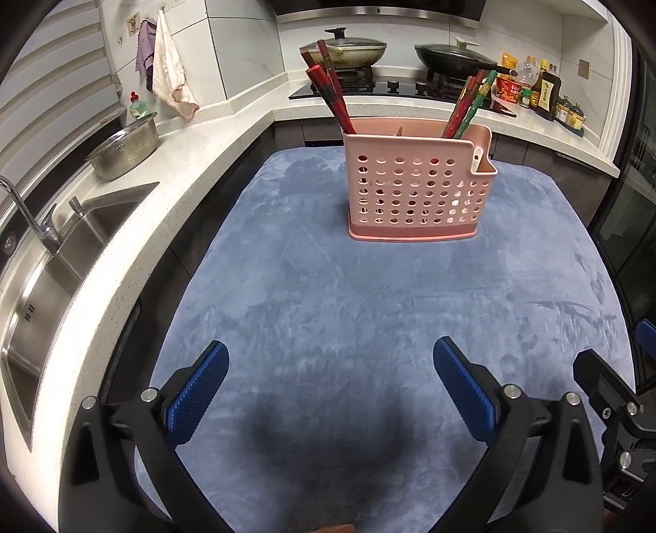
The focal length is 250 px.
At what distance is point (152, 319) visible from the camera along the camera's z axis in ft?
1.00

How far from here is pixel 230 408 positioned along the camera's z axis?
0.692 ft

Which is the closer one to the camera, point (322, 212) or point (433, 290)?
point (433, 290)

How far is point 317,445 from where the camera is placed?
0.19 m

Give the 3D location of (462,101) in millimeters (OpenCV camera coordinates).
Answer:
(157, -193, 218)

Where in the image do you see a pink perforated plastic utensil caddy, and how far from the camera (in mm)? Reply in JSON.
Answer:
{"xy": [414, 186], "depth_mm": 257}

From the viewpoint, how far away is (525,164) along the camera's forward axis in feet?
1.92

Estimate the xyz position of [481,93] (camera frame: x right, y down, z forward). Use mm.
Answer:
(169, -190, 190)

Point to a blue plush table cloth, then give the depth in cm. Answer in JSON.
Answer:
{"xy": [348, 311], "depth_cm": 26.8}

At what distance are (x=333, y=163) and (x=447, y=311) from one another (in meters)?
0.35

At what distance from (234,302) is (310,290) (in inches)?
3.72

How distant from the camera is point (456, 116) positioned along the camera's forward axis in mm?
228

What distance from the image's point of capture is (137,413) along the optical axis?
0.05m

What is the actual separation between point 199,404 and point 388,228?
0.940 ft

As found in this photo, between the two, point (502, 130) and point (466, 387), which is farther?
point (502, 130)

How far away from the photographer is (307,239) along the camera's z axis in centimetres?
34.1

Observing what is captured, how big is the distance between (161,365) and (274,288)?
0.18 metres

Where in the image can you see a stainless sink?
[61, 262]

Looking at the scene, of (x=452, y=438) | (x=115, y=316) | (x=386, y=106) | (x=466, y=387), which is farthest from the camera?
(x=386, y=106)

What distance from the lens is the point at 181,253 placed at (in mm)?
383

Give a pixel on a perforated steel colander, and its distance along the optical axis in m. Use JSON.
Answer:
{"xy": [125, 149], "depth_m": 0.464}

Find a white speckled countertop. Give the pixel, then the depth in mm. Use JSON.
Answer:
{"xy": [197, 156], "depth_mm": 455}
